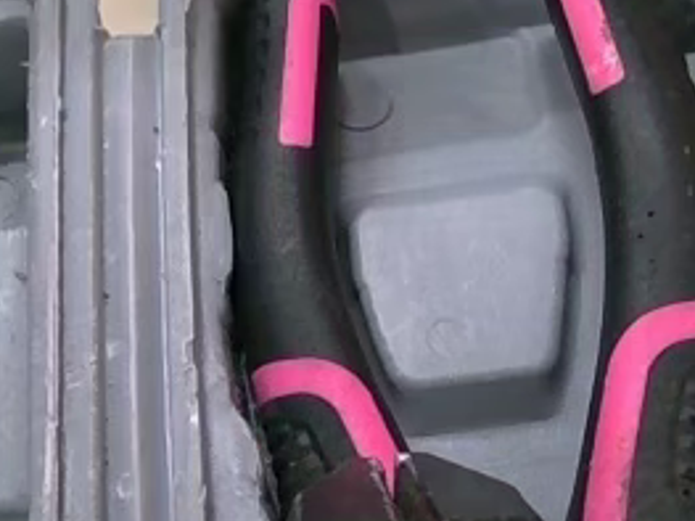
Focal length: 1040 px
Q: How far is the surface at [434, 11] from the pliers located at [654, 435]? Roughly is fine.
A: 6 cm
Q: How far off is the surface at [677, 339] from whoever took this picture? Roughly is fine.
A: 11 cm
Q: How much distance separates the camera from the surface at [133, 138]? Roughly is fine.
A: 12 cm
